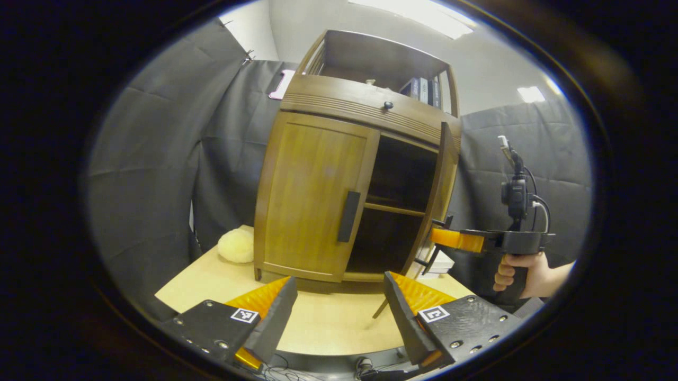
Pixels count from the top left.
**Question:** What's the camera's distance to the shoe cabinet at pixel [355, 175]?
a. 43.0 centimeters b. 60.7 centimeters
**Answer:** a

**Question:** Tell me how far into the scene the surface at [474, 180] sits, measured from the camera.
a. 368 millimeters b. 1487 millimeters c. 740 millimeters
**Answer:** c

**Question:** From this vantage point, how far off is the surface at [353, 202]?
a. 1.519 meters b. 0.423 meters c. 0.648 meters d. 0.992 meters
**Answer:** b

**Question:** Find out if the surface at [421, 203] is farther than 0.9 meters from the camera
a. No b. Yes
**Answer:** a

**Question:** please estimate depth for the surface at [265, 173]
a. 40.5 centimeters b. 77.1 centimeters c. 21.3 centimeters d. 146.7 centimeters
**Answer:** a

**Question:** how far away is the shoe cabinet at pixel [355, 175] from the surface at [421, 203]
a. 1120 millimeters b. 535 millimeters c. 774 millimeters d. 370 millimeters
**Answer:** d

